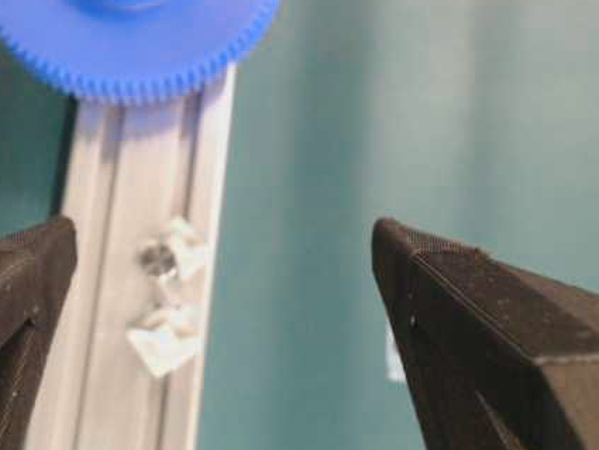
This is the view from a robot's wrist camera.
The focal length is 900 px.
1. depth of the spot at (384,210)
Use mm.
Around 377 millimetres.
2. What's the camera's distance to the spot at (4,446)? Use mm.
Around 128 millimetres.
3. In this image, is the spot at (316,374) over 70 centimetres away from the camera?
No.
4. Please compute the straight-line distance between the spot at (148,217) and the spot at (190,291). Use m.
Around 0.03 metres.
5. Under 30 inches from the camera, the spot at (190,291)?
Yes.
